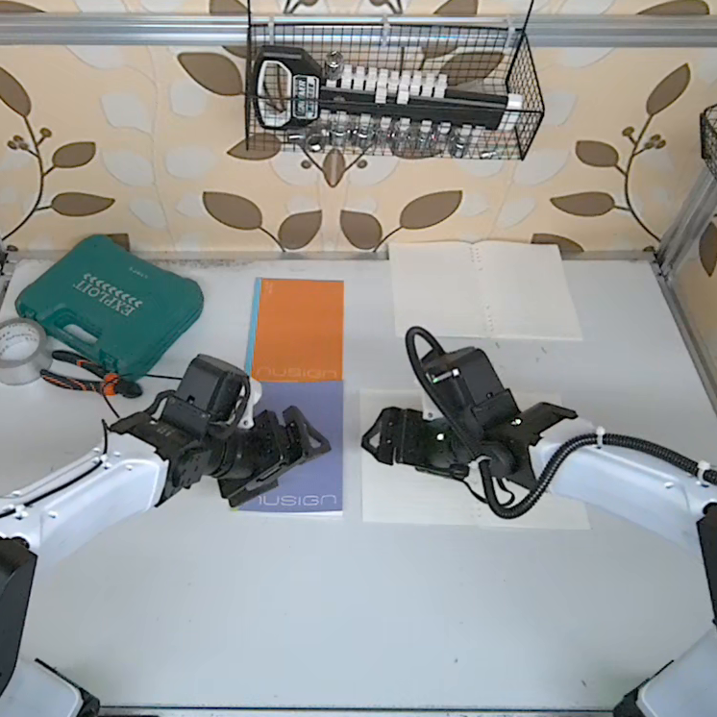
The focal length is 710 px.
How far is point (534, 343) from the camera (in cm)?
109.5
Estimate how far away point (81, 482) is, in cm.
55.1
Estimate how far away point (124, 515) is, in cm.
59.8
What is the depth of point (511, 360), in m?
1.094
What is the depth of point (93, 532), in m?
0.556
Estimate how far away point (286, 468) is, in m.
0.772
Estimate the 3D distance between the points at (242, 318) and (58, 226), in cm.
36.7
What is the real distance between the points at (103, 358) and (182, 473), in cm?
44.4
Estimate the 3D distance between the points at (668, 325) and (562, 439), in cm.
64.2
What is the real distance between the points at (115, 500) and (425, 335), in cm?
40.4
